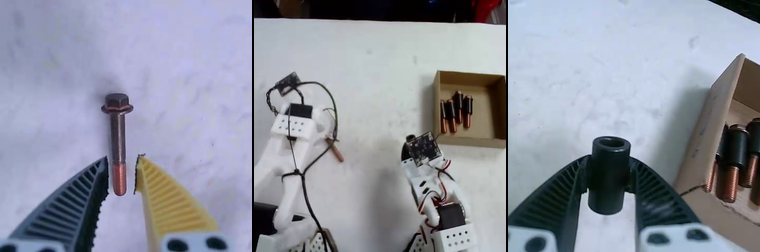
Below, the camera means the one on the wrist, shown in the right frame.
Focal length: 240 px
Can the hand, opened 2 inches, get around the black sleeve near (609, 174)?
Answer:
Yep.
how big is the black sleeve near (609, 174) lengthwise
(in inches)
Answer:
1.7 inches.
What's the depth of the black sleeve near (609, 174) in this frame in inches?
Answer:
4.7 inches.
